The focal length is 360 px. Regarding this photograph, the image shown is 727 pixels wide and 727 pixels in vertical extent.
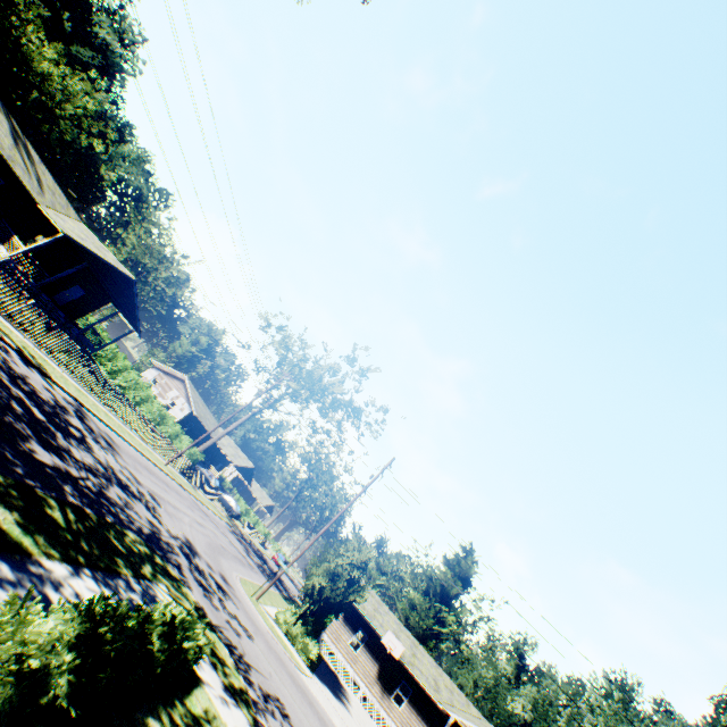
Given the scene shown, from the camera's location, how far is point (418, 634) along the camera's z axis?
4128 cm

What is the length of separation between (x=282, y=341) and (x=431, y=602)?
35697 millimetres

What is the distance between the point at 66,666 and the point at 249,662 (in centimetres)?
996

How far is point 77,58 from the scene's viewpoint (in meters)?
56.0

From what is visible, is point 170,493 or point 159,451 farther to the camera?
point 159,451

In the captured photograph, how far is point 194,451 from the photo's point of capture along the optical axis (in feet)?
111

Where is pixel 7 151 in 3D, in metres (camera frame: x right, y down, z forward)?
(-23.42, -13.93, 23.91)

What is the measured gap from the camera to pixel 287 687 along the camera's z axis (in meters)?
14.0

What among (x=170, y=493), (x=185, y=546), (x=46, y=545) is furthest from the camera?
(x=170, y=493)

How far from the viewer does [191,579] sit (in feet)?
42.3

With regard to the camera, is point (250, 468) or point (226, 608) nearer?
point (226, 608)

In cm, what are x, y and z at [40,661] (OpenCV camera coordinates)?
(-328, 303, 369)

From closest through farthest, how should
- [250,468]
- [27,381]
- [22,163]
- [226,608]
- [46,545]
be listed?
[46,545] < [27,381] < [226,608] < [22,163] < [250,468]

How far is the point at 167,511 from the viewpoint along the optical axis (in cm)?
1730

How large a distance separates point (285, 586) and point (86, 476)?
43.7m

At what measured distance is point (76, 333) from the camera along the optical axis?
1152 inches

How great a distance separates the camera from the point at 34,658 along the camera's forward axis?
361 cm

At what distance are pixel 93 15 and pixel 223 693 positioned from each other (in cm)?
10016

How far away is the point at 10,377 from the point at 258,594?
1693 centimetres

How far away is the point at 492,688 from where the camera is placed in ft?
210

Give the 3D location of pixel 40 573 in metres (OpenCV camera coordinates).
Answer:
(-5.12, 3.32, 5.76)

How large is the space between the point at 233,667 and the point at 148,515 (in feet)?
21.3
